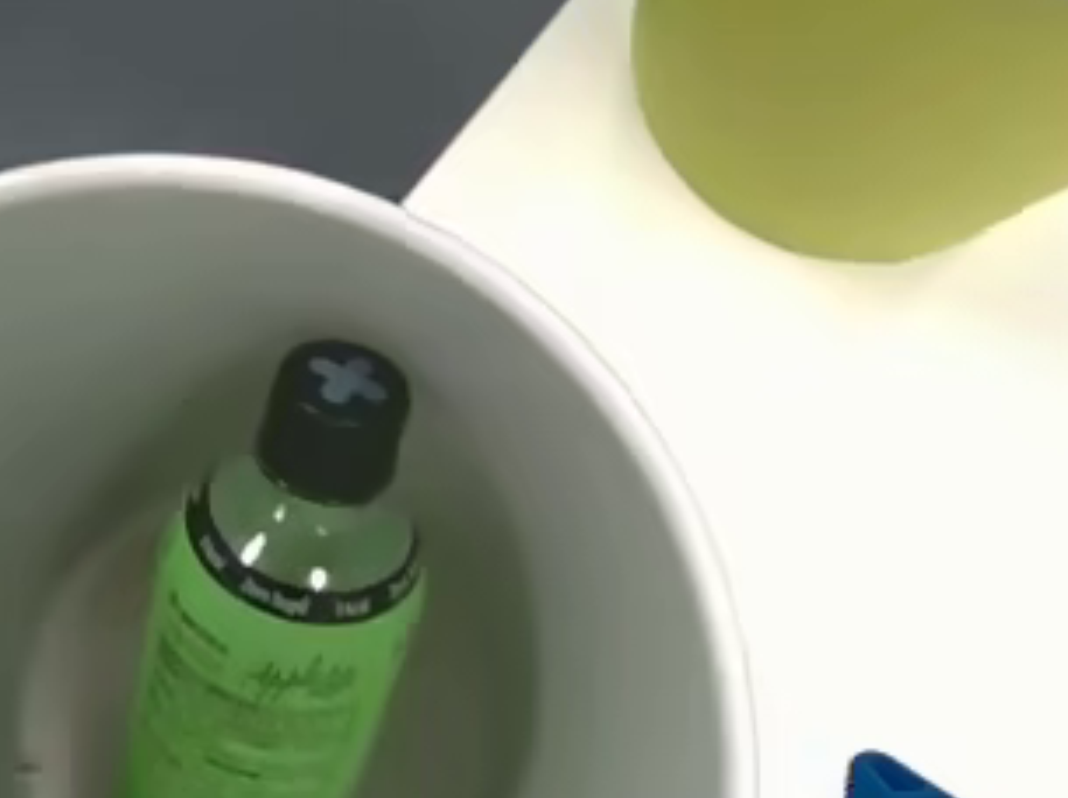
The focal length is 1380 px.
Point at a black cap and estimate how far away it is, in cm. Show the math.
Location: (330, 418)
Endpoints: (313, 499), (355, 344)
Size in the image = sqrt((355 - 313)^2 + (499 - 344)^2) = 161 px
Physical size ≈ 3.5 cm
Distance = focal length * physical size / size in the image = 1380 * 3.5 / 161 = 30.0 cm
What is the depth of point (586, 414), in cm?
24.4
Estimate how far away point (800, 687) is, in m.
0.45
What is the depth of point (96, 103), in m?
1.29
